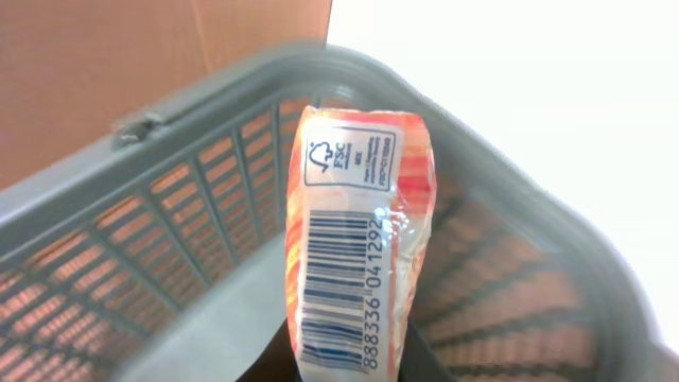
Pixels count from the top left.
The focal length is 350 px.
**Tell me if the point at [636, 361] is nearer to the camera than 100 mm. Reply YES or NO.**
NO.

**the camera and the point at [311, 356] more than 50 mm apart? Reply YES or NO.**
YES.

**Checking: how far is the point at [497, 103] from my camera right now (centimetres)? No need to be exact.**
43 cm.

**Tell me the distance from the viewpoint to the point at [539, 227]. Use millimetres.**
227 mm.

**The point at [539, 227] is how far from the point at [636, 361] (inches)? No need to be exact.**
3 in.

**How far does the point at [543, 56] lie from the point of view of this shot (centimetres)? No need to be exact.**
37 cm.

